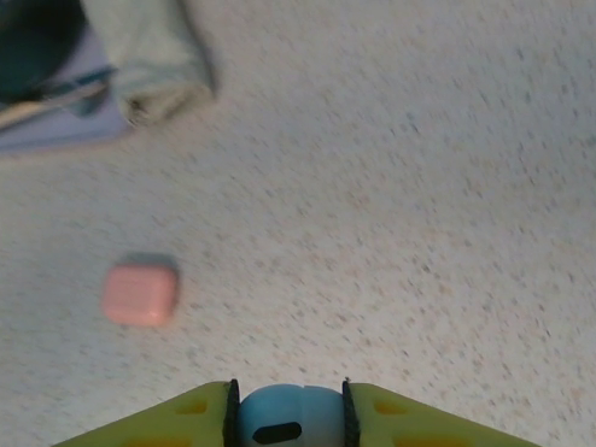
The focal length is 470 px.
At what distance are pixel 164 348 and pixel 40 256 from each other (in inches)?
6.31

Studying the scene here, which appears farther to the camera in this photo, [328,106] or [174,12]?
[174,12]

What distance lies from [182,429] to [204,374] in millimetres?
258

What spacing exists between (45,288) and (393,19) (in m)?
0.352

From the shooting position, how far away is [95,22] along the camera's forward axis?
45.0 centimetres

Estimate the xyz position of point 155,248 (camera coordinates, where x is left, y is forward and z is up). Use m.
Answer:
(0.111, 0.362, -0.020)

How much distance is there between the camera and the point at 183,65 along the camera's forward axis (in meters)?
0.373

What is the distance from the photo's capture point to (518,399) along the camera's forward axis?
0.248 m

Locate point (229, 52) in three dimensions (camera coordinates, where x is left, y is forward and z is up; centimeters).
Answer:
(5.8, 39.9, 14.4)

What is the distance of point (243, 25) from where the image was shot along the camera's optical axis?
403 mm

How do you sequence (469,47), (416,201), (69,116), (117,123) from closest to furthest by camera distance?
1. (416,201)
2. (469,47)
3. (117,123)
4. (69,116)

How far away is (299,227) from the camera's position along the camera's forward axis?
0.325m

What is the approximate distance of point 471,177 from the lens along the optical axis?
0.294 metres

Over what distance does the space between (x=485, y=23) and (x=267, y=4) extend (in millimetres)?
179

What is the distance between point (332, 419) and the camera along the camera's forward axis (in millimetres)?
85

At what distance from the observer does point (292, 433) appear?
8.2cm

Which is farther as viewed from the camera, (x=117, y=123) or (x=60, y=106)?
(x=60, y=106)

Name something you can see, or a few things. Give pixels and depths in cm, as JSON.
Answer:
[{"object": "white earbud", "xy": [273, 416], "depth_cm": 8.3}, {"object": "pink case", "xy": [140, 293], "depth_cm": 32.8}]
